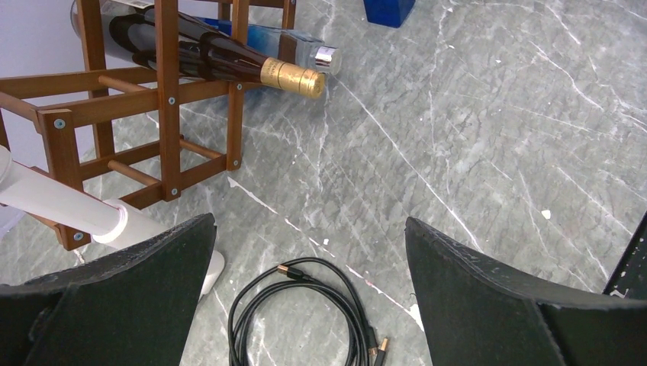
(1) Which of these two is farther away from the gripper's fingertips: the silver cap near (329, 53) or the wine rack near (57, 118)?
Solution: the silver cap
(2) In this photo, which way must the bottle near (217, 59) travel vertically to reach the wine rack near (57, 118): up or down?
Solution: down
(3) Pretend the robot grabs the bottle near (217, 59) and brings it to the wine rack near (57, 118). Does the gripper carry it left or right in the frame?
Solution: left
